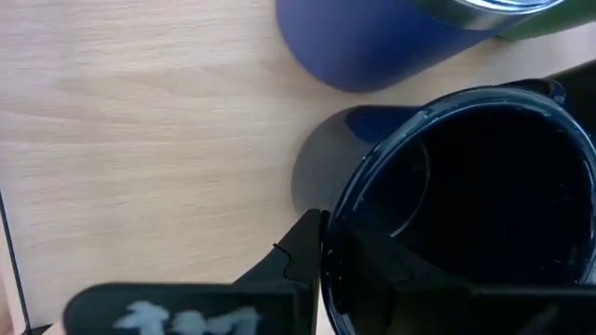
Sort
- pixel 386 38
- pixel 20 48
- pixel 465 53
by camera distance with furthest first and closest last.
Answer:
1. pixel 465 53
2. pixel 20 48
3. pixel 386 38

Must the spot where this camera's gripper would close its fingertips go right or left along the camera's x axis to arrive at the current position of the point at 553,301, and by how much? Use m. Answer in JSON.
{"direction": "right", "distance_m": 0.019}

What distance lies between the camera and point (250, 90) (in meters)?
0.173

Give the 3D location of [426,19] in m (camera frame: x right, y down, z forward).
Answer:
(0.041, -0.048, 0.096)

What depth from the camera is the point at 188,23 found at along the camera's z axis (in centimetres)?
16.4

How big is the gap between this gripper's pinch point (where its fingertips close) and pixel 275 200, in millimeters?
72

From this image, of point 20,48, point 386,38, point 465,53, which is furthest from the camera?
point 465,53

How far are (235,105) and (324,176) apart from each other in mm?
67

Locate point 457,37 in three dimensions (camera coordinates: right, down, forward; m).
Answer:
(0.056, -0.046, 0.105)

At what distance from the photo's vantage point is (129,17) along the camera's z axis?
0.158 m

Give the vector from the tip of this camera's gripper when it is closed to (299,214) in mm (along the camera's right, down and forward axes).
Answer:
(-10, 9, 71)

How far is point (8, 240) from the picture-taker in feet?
0.482

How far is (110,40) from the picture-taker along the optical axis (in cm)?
15.6

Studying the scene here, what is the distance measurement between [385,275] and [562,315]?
1.18 inches

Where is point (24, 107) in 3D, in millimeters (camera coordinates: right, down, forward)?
(-136, -30, 147)

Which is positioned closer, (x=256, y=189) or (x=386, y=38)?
(x=386, y=38)

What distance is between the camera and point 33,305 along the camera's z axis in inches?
5.89

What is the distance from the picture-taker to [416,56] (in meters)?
0.124

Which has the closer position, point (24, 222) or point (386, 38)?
point (386, 38)

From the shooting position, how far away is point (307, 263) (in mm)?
65

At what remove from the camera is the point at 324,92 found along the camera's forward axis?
0.182m

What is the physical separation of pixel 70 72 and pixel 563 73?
0.272m

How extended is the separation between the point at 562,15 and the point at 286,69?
158 millimetres

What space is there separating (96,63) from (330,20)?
0.398 ft

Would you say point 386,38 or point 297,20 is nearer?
point 386,38

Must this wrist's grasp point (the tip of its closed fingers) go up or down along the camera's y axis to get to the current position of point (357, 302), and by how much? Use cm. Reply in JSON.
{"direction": "down", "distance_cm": 1.8}

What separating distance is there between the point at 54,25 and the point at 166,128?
0.239 feet
